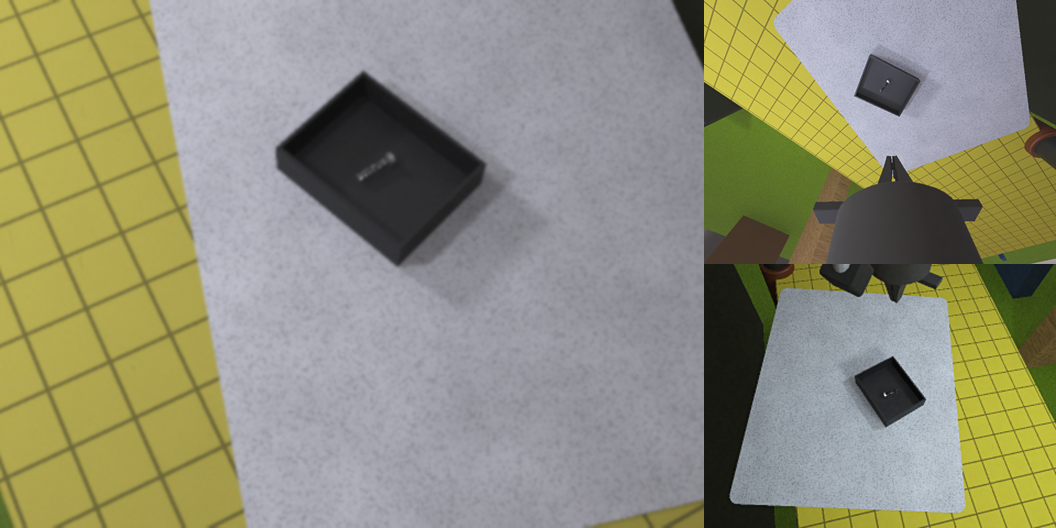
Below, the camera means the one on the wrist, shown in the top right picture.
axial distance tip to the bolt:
269 millimetres
